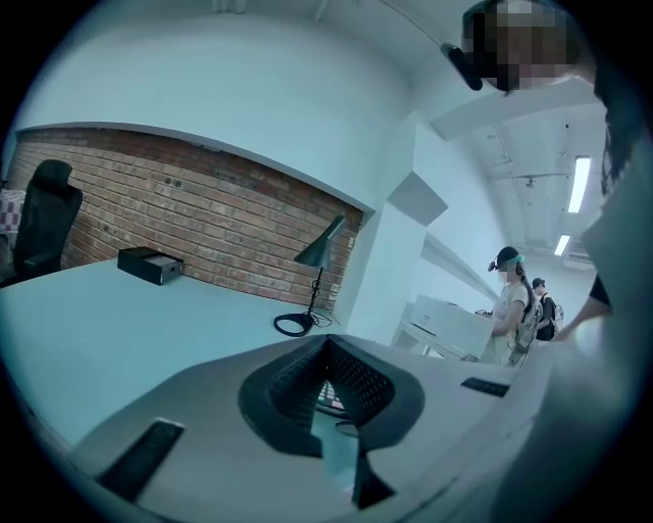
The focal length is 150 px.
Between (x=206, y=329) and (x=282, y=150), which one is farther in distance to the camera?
(x=282, y=150)

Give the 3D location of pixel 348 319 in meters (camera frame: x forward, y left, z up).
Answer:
(0.786, -0.122, -0.327)

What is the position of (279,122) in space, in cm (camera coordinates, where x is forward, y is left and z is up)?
(57.8, 22.3, 65.6)

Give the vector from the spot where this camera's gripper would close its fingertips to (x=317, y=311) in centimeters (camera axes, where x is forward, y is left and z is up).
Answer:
(74.9, 5.3, -25.2)

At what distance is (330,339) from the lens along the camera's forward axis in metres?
0.099

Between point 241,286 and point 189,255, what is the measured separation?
31.2 cm

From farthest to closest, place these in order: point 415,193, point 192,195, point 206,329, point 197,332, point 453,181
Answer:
point 453,181
point 415,193
point 192,195
point 206,329
point 197,332

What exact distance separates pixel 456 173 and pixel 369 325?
171.1 centimetres

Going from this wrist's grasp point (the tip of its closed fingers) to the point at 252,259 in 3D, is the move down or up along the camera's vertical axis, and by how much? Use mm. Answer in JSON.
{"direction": "up", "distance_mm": 45}

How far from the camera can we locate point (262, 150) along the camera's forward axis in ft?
1.893

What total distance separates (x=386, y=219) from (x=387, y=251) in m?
0.181

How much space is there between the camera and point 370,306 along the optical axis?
81.5 cm

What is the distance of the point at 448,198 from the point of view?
0.771 meters

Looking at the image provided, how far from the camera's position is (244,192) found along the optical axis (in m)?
0.691

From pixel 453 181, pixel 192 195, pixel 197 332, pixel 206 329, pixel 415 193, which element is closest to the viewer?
pixel 197 332

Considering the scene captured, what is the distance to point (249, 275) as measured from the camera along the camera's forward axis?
74.7cm

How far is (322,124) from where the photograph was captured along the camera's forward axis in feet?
2.158

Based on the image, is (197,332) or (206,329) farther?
(206,329)

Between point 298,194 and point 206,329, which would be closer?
point 206,329

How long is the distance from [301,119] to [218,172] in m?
0.497

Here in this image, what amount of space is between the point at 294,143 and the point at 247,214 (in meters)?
0.414

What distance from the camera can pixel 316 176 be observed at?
68.5cm

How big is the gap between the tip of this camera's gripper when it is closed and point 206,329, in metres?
0.470

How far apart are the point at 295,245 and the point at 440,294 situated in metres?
1.549

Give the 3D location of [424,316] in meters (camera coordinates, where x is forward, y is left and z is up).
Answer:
(0.986, -0.737, -0.430)

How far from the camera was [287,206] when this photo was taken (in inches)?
30.73

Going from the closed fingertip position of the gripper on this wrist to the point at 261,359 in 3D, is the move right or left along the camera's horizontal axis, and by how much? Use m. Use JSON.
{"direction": "left", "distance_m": 0.042}
